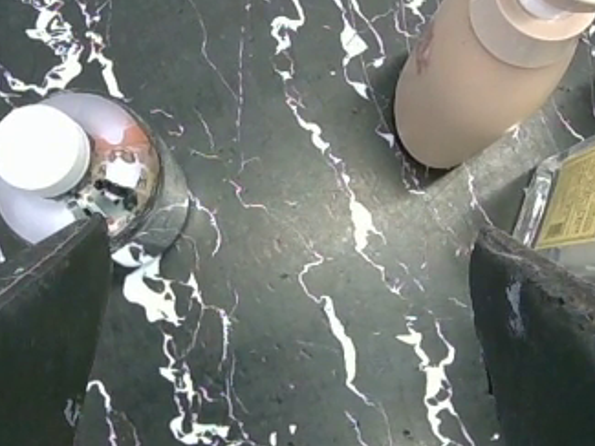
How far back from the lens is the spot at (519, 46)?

27.2cm

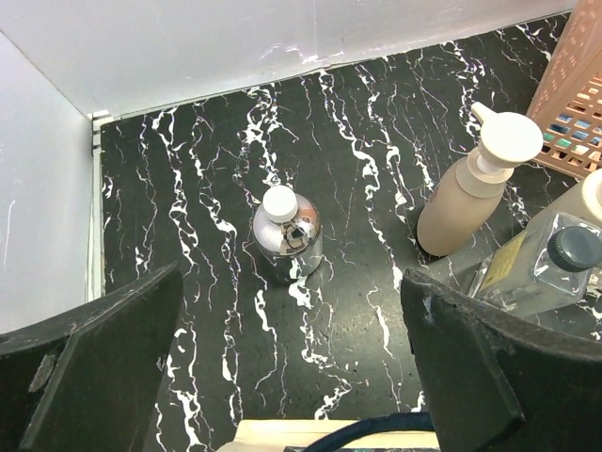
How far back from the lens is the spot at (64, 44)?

49.6cm

